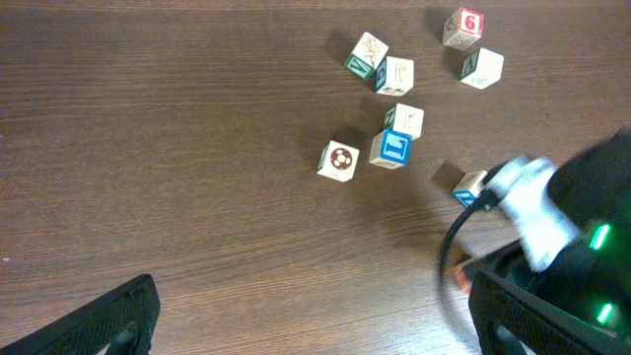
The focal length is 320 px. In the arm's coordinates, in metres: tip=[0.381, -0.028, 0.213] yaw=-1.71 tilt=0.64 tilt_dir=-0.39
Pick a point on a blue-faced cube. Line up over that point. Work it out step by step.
Blue-faced cube: at (390, 147)
Where the gripper would land: (274, 248)
Gap right in the image ≈ 0.110 m
Gap up in the image ≈ 0.099 m
Image right, in the arm's axes = (cos(yaw), sin(yaw)) = (cos(-1.71), sin(-1.71)) = (-0.139, -0.990)
Image up, in the arm's axes = (-sin(yaw), cos(yaw)) = (0.990, -0.139)
Move = gap right * image right + gap up * image up = 0.110 * (-0.139, -0.990) + 0.099 * (0.990, -0.139) = (0.083, -0.123) m
Goal = tip + move = (0.381, -0.028) + (0.083, -0.123) = (0.464, -0.151) m
Distance to move = sqrt(0.083^2 + (-0.123)^2) = 0.148 m
Lined up to begin with (within 0.02 m)? 0.148 >= 0.02, so no
